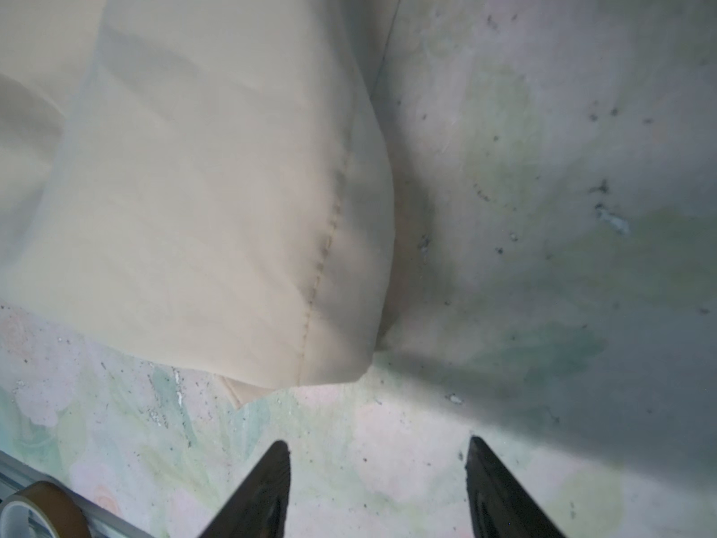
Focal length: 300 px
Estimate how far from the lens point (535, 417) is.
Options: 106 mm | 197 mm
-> 106 mm
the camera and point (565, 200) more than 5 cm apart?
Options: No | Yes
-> Yes
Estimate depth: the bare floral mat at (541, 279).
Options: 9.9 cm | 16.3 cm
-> 9.9 cm
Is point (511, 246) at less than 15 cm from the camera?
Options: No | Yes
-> Yes
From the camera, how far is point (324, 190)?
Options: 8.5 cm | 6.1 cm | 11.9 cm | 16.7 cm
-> 8.5 cm
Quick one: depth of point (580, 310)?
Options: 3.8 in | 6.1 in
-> 3.8 in
